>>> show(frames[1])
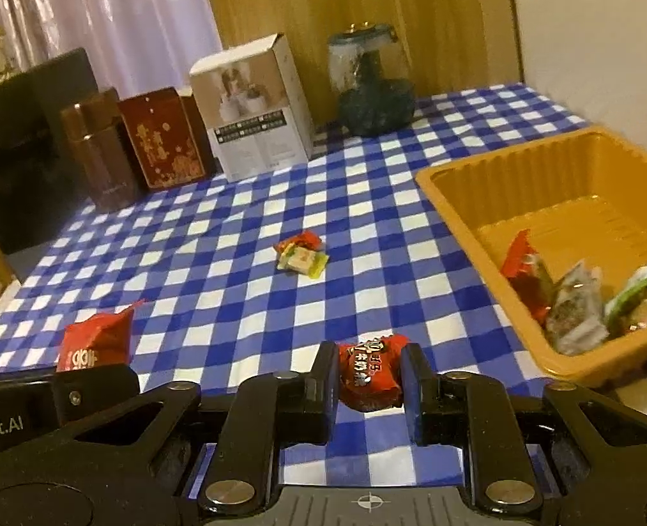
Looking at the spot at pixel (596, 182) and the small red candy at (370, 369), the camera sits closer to the small red candy at (370, 369).
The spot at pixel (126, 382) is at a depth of 15.9 cm.
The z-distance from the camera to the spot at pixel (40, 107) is 83.6 cm.
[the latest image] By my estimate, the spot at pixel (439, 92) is 79.3 cm from the camera.
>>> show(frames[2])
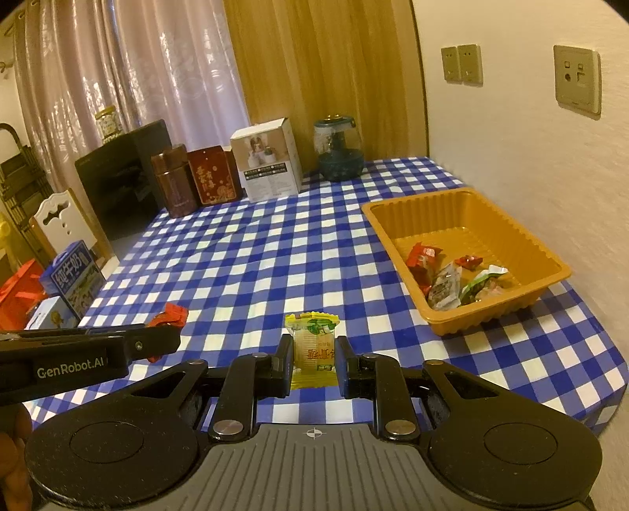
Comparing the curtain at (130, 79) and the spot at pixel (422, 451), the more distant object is the curtain at (130, 79).
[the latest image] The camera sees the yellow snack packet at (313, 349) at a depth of 13.9 cm.
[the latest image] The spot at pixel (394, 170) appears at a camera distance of 74.7 cm.
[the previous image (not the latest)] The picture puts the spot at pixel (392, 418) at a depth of 30.2 cm.
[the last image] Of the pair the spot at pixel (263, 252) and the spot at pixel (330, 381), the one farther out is the spot at pixel (263, 252).
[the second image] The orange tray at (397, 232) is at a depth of 48.2 cm.
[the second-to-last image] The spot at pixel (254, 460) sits 6.7 cm from the camera.
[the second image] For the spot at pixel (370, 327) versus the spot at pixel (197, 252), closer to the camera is the spot at pixel (370, 327).
